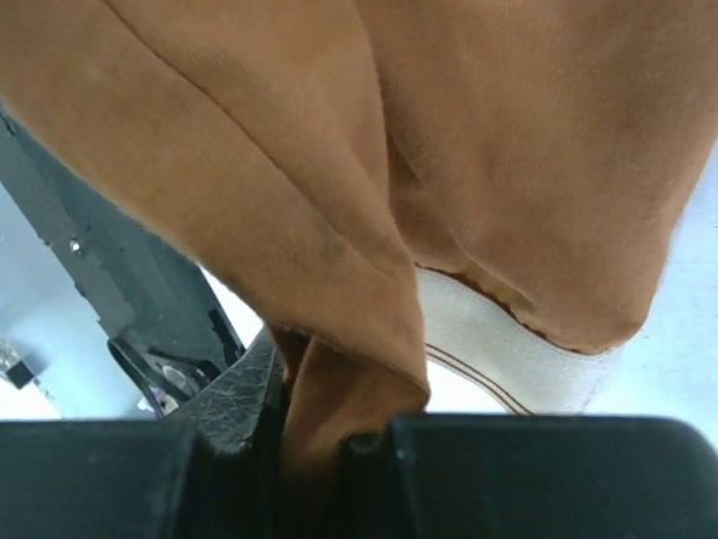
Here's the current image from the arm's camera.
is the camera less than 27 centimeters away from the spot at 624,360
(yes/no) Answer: yes
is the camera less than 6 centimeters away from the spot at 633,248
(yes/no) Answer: no
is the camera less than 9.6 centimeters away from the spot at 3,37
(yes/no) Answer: yes
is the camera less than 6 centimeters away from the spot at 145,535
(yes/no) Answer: yes
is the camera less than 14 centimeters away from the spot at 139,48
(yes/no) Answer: yes
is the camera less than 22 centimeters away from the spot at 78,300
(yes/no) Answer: no
